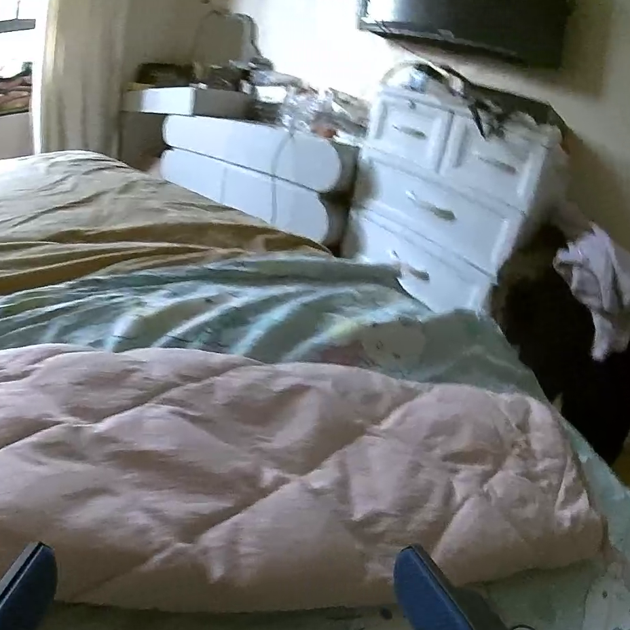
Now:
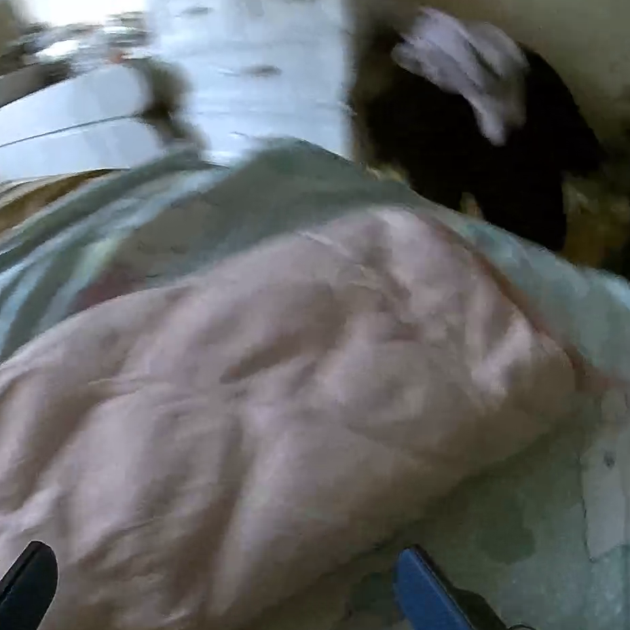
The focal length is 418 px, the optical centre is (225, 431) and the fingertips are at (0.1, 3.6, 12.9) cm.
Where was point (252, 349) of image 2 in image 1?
[460, 449]
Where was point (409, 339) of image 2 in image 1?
[530, 479]
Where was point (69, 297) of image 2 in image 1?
[317, 345]
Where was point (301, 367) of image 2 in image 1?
[484, 470]
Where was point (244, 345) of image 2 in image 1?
[455, 444]
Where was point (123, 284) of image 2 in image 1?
[357, 359]
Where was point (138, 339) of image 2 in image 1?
[391, 407]
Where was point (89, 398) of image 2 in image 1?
[354, 428]
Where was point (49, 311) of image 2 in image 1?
[300, 346]
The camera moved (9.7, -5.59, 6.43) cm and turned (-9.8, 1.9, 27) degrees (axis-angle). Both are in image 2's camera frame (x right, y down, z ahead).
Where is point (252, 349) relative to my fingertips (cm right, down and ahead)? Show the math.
Same point in image 1: (460, 449)
Lens distortion: too large to triangulate
Depth by eye ≈ 14.2 cm
Right of the camera = (x − centre x) × depth / focal length = (252 − 225) × 14.2 / 418 = 0.9 cm
Down from the camera = (y − centre y) × depth / focal length = (349 − 431) × 14.2 / 418 = -2.8 cm
From the fingertips = (right, down, depth) − fingertips = (0.9, -2.8, 14.2) − (0.1, 3.6, 12.9) = (0.8, -6.4, 1.3) cm
Is that point where the fingertips would close? no
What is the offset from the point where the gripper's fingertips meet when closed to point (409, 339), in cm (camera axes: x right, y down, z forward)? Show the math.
Same point in image 1: (530, 479)
Lens distortion: too large to triangulate
Depth by eye ≈ 13.4 cm
Right of the camera ≈ 6.4 cm
Down from the camera ≈ -3.2 cm
From the fingertips = (right, down, depth) − fingertips = (6.4, -3.2, 13.4) − (0.1, 3.6, 12.9) = (6.3, -6.8, 0.5) cm
Is that point where the fingertips would close? no
